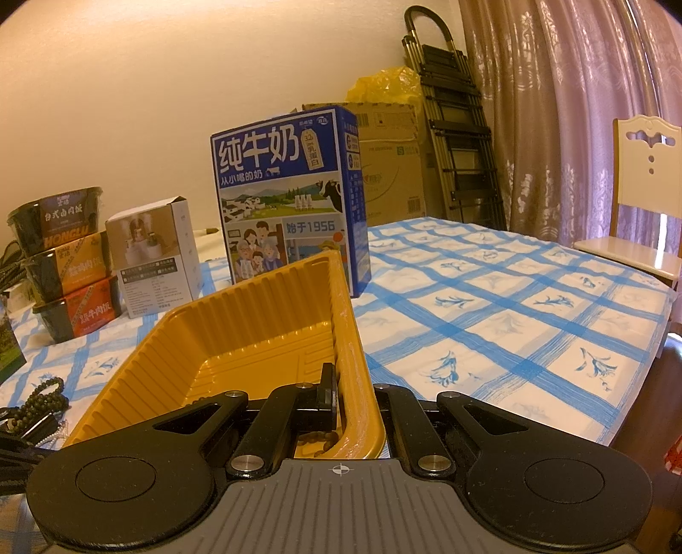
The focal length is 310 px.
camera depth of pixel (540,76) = 1.085 m
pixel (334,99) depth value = 1.299 m
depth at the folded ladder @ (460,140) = 1.472 m
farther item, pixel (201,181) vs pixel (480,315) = Pixel (201,181)
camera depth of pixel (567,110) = 1.003 m
